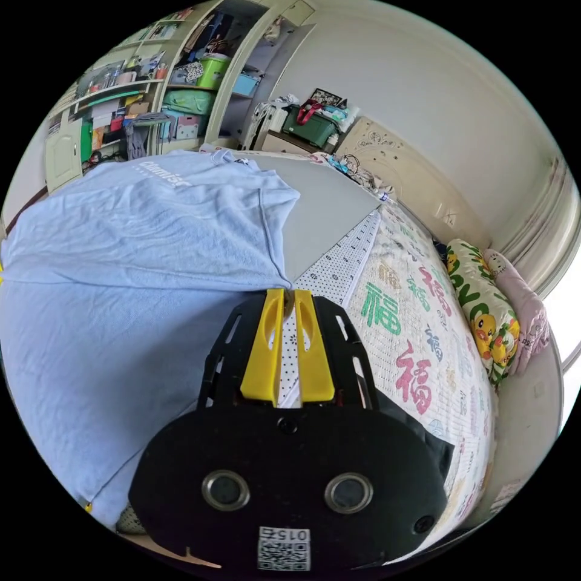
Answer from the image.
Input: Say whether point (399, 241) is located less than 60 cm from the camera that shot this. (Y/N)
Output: N.
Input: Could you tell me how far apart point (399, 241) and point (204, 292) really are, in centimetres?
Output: 99.5 cm.
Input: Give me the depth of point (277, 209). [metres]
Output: 0.405 m.
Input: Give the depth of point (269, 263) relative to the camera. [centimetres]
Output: 28.5 cm.
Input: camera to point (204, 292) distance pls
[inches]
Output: 8.4 in.
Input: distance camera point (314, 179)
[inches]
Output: 31.0 in.
